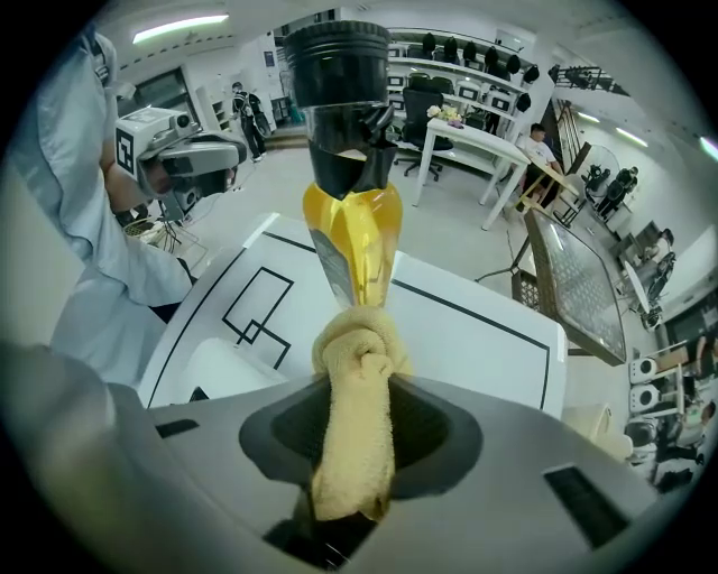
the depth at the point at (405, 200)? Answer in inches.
Around 66in.
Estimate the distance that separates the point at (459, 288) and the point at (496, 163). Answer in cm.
Approximately 352cm.
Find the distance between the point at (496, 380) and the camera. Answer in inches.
Depth: 6in.
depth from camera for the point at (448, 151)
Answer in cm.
That's 208cm.
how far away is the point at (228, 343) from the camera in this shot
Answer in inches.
Maybe 7in.
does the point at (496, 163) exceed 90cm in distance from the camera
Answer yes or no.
yes
